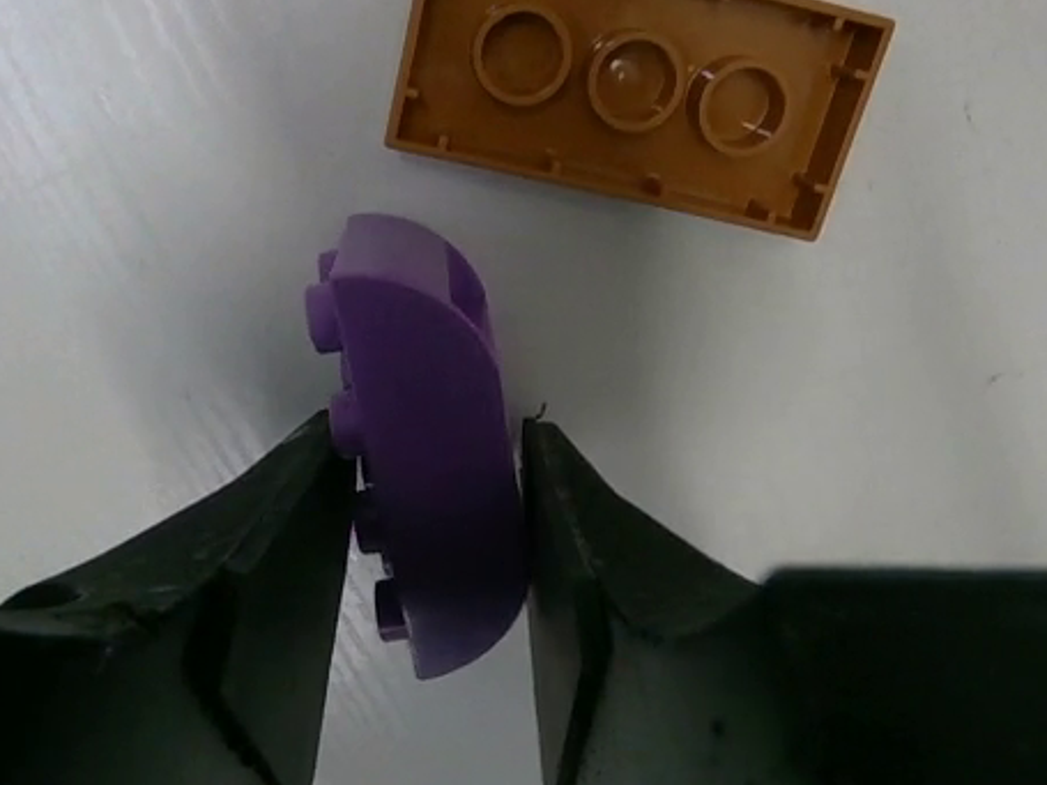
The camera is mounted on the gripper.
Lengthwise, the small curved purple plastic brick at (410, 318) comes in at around 68 millimetres.
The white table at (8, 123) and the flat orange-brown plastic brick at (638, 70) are 91 millimetres apart.
